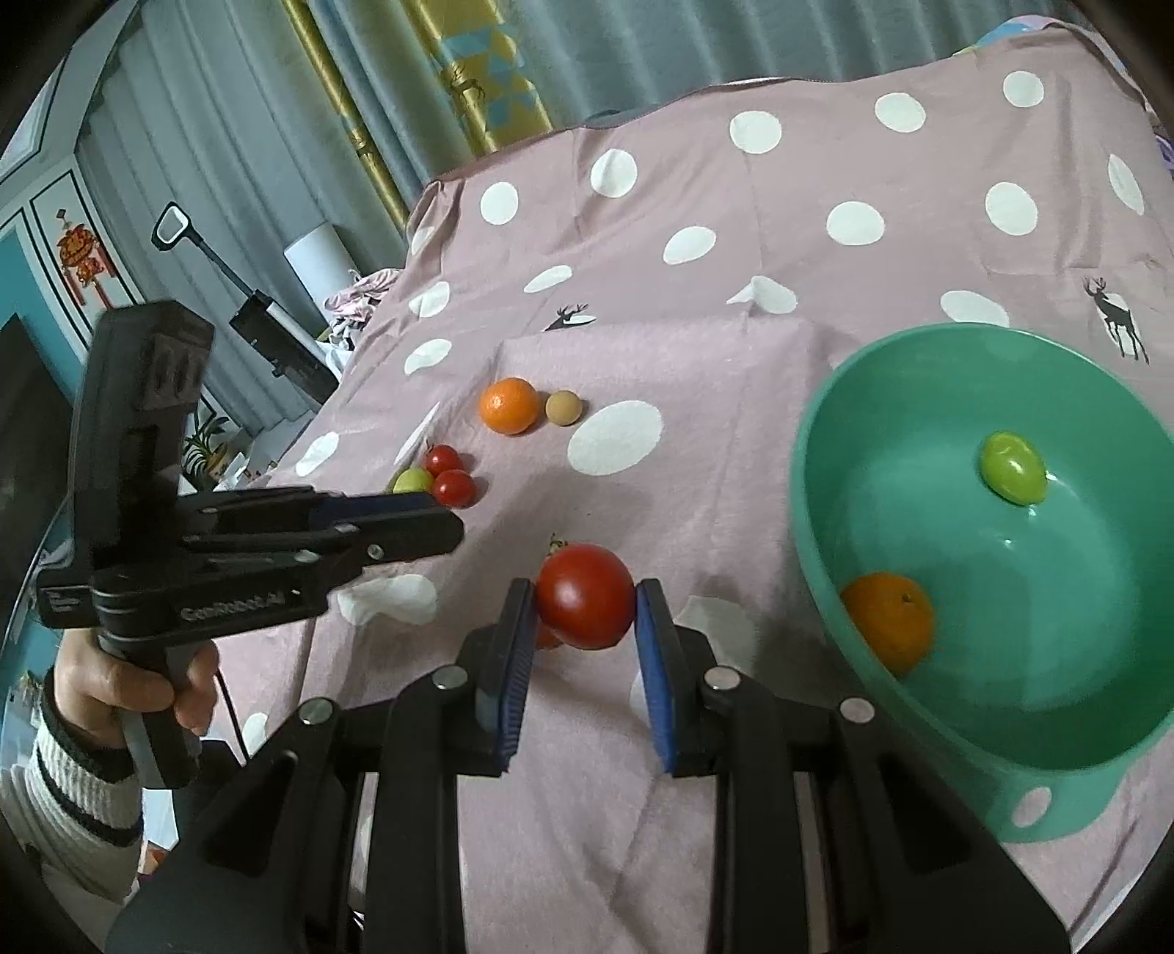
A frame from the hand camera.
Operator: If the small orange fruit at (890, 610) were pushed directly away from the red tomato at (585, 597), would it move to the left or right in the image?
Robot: right
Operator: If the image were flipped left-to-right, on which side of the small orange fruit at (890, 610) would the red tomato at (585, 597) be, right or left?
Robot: right
